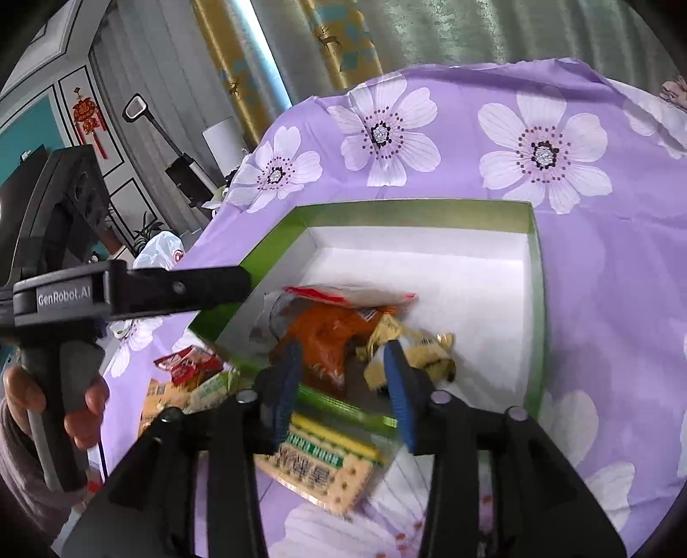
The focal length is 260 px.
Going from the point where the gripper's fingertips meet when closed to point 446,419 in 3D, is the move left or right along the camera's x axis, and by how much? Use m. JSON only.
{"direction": "right", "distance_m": 0.028}

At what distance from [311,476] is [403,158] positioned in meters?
0.488

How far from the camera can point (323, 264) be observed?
0.332 metres

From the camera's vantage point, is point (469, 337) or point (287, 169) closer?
point (469, 337)

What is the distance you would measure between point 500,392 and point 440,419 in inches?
4.94

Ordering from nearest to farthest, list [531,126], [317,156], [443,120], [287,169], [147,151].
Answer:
[531,126]
[443,120]
[317,156]
[287,169]
[147,151]

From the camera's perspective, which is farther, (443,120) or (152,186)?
(152,186)

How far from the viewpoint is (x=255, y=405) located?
0.248 ft

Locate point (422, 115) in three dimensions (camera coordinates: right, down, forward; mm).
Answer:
(136, -290, 383)

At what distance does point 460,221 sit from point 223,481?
257 mm

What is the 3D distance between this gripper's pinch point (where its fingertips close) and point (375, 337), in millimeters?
45

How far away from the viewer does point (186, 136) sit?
121.8 cm

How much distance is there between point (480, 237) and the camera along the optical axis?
233 millimetres

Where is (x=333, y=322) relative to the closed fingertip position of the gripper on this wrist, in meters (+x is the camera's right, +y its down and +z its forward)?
(-0.009, -0.005, 0.066)

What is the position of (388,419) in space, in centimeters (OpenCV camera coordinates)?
(2.0, 6.3, 10.7)

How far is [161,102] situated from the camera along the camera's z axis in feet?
3.462

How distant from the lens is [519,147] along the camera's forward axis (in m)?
0.312

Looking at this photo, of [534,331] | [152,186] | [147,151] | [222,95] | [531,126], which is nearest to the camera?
[534,331]

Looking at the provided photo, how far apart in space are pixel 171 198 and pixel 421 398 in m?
2.313

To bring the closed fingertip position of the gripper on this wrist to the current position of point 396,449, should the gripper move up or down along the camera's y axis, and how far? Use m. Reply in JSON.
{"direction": "down", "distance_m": 0.078}

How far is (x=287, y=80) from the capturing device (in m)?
0.792

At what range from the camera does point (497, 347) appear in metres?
0.179

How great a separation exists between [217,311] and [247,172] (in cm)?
49.1

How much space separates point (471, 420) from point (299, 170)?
0.613 m

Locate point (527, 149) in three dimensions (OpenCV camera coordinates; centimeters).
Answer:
(28.8, -20.8, 30.4)

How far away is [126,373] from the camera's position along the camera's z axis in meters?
0.291

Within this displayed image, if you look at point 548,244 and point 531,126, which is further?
point 531,126
